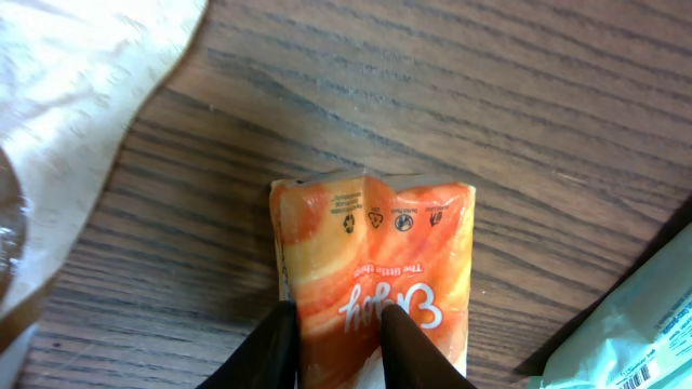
- I'm aiming for the teal packet @ (625, 351): left or right from here?
- right
- In the wrist camera image, what side-to-side and up-down translation aligns the tool tip with the orange packet @ (373, 231)?
- 8 mm to the right and 25 mm up
- How much more must the gripper move forward for its fingers to be level with the orange packet @ (373, 231)?
- 5 mm
